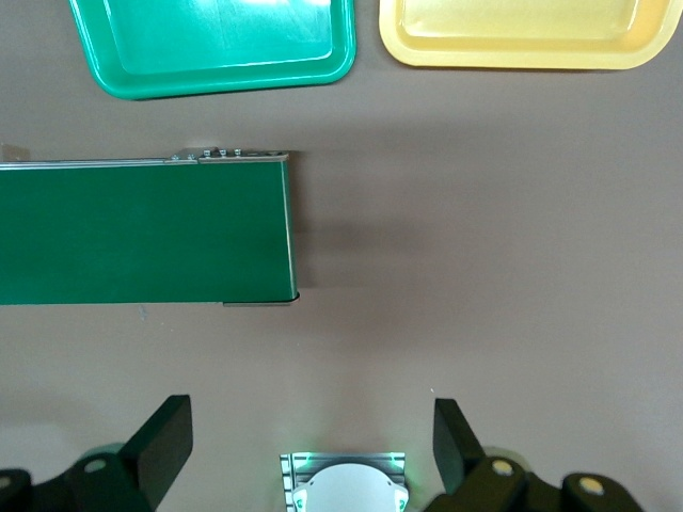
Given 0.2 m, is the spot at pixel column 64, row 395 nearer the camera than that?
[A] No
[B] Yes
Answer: [A] No
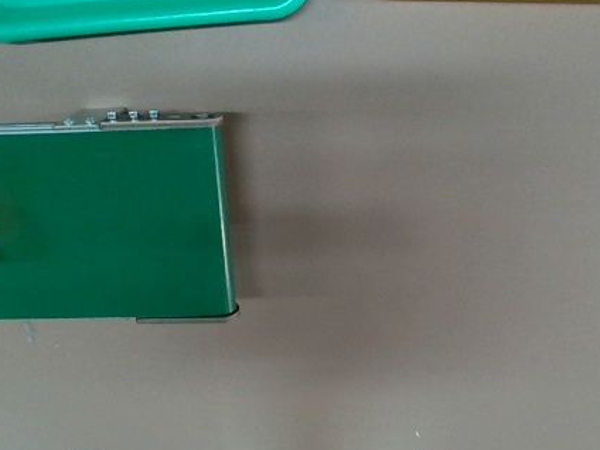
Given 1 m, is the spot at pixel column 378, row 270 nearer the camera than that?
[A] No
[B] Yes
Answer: [B] Yes
